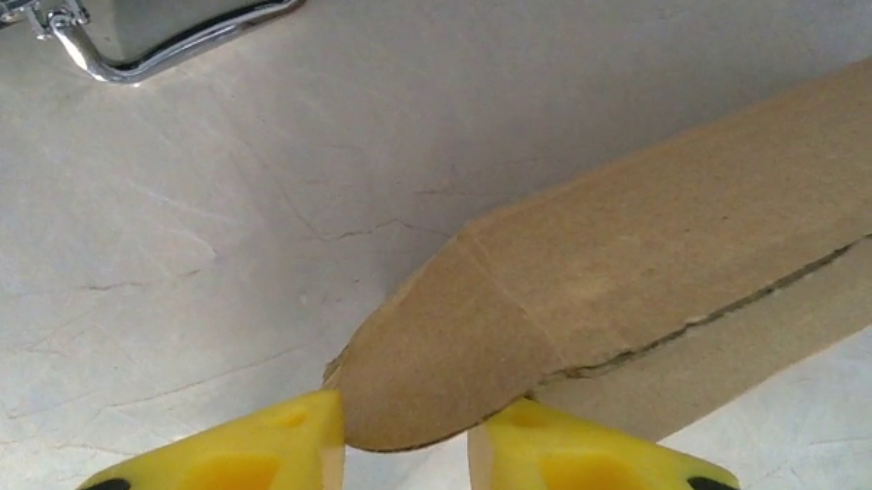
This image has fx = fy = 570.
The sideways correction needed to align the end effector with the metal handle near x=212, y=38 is 8.1 cm to the left.
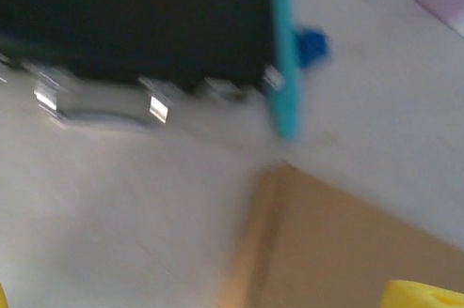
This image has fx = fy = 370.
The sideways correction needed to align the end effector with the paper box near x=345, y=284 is 13.9 cm to the right.
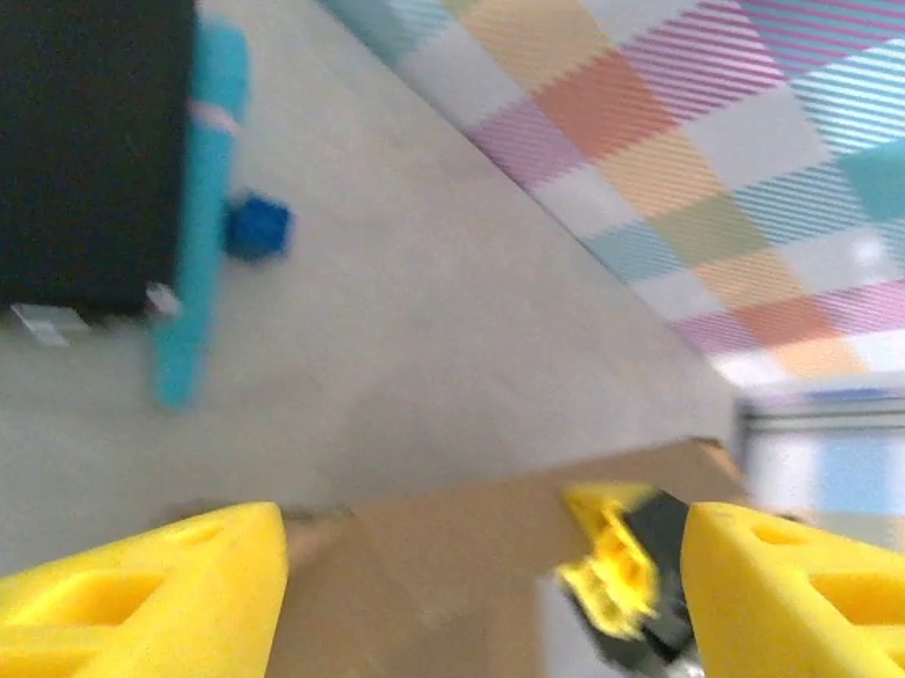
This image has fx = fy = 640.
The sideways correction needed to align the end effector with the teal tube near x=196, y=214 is 16.3 cm to the left.
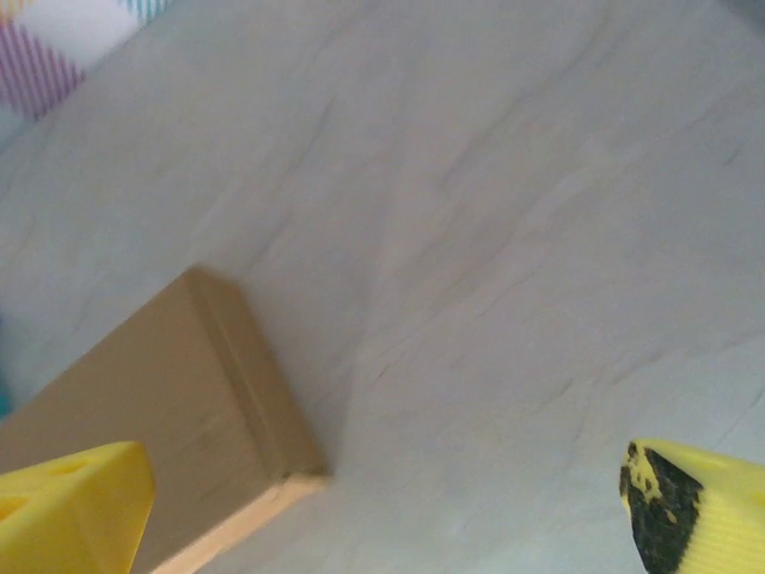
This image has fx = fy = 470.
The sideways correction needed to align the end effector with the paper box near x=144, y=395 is 15.9 cm to the left.
